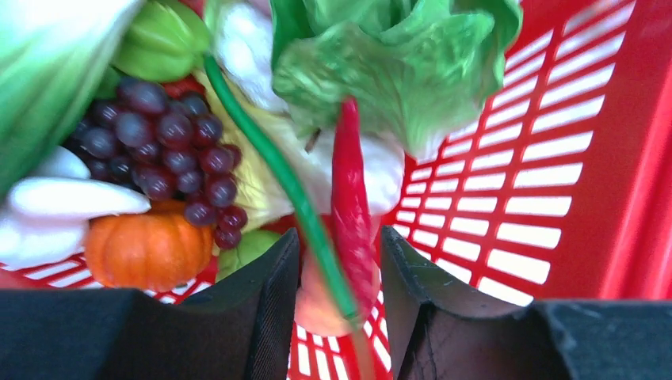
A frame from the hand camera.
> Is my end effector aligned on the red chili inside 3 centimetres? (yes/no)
yes
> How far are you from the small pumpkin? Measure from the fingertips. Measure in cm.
14.1
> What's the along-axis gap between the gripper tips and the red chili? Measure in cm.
3.3
